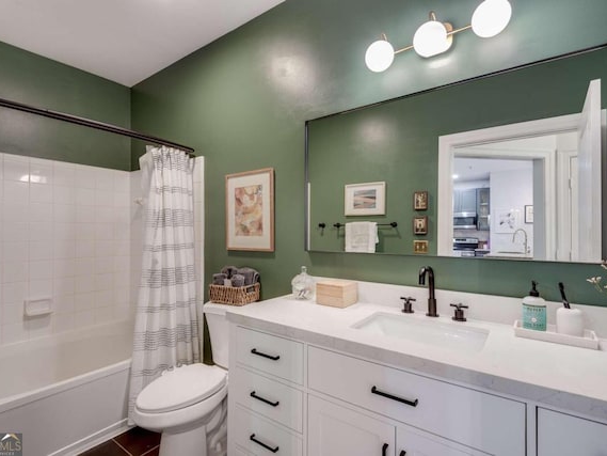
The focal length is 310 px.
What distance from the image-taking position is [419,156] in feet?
4.87

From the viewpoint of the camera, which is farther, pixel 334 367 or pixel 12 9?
pixel 12 9

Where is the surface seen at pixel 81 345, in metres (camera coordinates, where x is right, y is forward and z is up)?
(-1.82, 2.51, -0.96)

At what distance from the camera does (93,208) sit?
270cm

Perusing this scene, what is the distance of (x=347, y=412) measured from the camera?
41.9 inches

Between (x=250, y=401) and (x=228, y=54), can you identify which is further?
(x=228, y=54)

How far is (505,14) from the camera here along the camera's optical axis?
1.25 meters

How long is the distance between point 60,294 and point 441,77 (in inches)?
120

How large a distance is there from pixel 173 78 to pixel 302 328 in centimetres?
249

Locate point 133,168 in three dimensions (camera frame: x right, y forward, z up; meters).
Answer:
(-1.65, 2.99, 0.58)

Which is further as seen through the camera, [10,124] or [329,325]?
[10,124]

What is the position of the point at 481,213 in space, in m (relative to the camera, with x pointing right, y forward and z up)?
(0.75, 1.33, 0.06)

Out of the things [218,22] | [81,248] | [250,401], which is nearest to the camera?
[250,401]

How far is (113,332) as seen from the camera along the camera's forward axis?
8.94ft

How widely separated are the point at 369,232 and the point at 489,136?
0.67 metres

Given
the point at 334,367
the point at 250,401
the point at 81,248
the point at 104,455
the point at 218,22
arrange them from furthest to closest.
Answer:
the point at 81,248 > the point at 218,22 > the point at 104,455 > the point at 250,401 > the point at 334,367

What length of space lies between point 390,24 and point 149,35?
1763 millimetres

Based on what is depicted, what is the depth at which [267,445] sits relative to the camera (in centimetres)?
128

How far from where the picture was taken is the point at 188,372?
5.76 feet

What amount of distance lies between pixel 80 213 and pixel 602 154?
3314mm

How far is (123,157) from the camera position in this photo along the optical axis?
2976 millimetres

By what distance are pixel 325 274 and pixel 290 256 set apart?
0.27 meters

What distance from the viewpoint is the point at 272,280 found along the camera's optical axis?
2025mm
